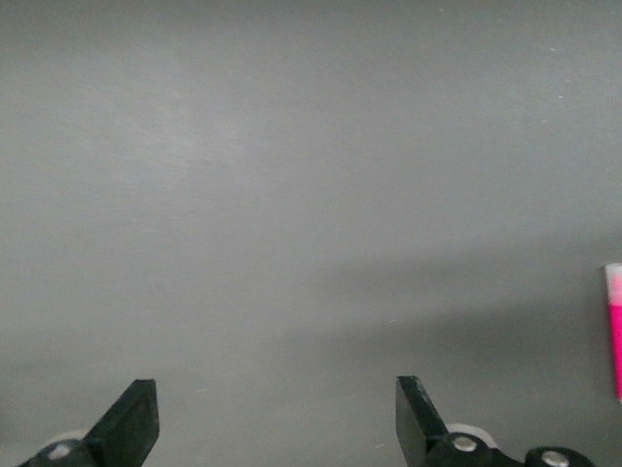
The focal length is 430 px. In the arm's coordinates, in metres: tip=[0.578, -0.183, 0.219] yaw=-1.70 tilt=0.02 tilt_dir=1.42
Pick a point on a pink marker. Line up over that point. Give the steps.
Pink marker: at (617, 272)
Going straight down, the gripper lands at: (299, 292)
Error right in the image ≈ 0.282 m
Error up in the image ≈ 0.012 m
Image right, in the arm's axes = (cos(yaw), sin(yaw)) = (cos(-1.70), sin(-1.70)) = (-0.129, -0.992)
Image up, in the arm's axes = (-sin(yaw), cos(yaw)) = (0.992, -0.129)
Move = error right · image right + error up · image up = 0.282 · (-0.129, -0.992) + 0.012 · (0.992, -0.129) = (-0.024, -0.281) m
Goal = tip + move = (0.578, -0.183) + (-0.024, -0.281) = (0.554, -0.464) m
Distance to move = √((-0.024)² + (-0.281)²) = 0.282 m
Lined up to begin with (within 0.02 m)? 0.282 ≥ 0.02, so no
